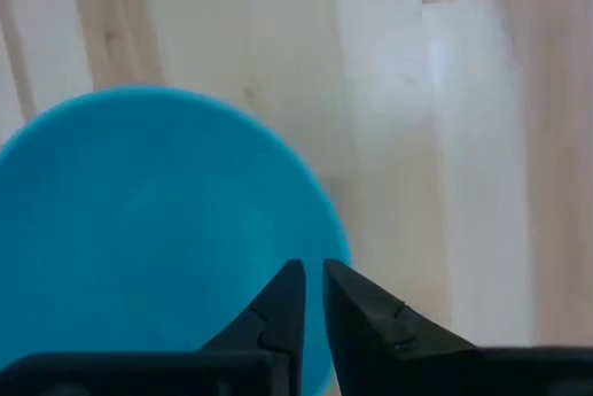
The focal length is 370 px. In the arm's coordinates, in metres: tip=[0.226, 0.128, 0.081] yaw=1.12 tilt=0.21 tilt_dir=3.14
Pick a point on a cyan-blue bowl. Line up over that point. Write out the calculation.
Cyan-blue bowl: at (149, 204)
Spot straight below the gripper: (312, 212)
Offset right in the image ≈ -0.076 m
Offset up in the image ≈ 0.009 m
Image right, in the arm's axes = (cos(yaw), sin(yaw)) = (cos(1.12), sin(1.12)) = (0.436, 0.900)
Image up, in the arm's axes = (-sin(yaw), cos(yaw)) = (-0.900, 0.436)
Move = offset right × image right + offset up × image up = -0.076 × (0.436, 0.900) + 0.009 × (-0.900, 0.436) = (-0.041, -0.064) m
Goal = tip + move = (0.226, 0.128) + (-0.041, -0.064) = (0.185, 0.064) m
Distance to move = √((-0.041)² + (-0.064)²) = 0.076 m
Lined up before the move (within 0.02 m)? 0.076 ≥ 0.02, so no
